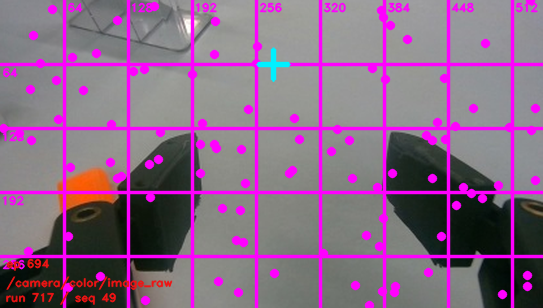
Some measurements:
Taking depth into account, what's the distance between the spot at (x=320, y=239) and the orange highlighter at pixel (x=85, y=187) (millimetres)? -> 126
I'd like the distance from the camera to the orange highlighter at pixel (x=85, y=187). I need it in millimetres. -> 147
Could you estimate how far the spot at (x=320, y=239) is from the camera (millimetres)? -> 150
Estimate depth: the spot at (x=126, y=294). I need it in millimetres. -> 46
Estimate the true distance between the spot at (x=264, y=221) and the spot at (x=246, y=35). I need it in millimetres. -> 168
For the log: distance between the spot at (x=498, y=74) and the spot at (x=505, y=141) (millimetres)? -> 65
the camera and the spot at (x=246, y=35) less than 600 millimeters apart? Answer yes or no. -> Yes.
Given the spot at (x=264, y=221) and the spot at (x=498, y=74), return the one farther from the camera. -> spot at (x=498, y=74)
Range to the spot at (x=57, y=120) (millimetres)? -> 197
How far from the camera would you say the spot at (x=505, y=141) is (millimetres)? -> 181
